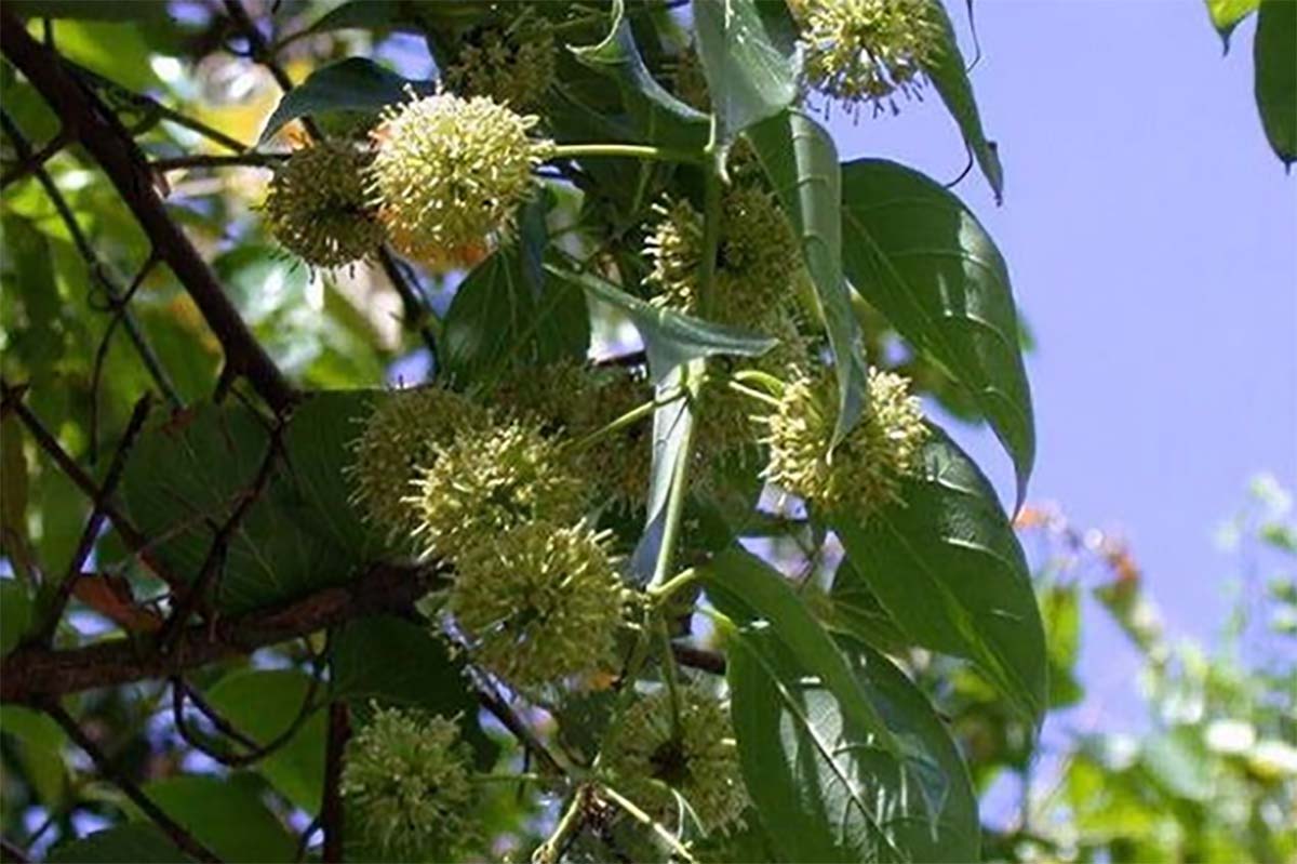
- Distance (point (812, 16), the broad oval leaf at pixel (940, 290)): 6 cm
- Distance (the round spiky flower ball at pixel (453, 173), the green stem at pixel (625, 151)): 4 cm
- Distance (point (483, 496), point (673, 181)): 11 cm
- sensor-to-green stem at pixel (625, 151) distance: 69 cm
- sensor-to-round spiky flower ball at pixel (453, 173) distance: 67 cm
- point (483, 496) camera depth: 65 cm
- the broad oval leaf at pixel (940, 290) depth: 69 cm
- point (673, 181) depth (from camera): 73 cm
